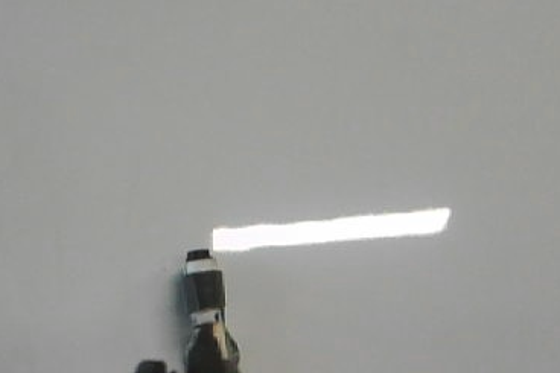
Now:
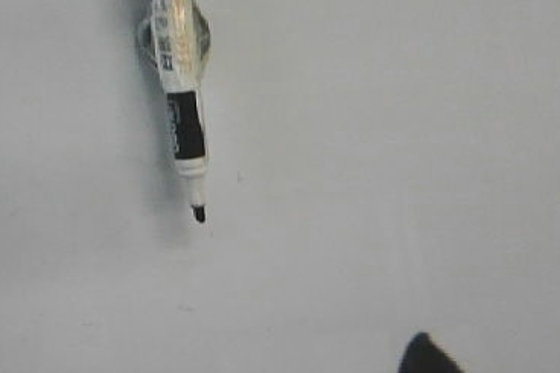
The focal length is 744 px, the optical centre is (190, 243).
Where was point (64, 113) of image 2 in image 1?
out of view
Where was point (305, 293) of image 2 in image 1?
out of view
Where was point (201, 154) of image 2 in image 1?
out of view
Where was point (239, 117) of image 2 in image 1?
out of view
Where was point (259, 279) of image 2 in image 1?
out of view
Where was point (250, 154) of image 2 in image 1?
out of view
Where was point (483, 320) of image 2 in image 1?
out of view
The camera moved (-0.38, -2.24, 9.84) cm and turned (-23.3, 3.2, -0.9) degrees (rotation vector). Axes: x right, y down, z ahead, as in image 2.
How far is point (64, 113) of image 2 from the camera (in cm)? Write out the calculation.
In image 1: out of view, so can't triangulate
Depth ≈ 32.5 cm
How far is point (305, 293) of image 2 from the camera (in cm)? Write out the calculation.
In image 1: out of view, so can't triangulate
Depth ≈ 36.6 cm
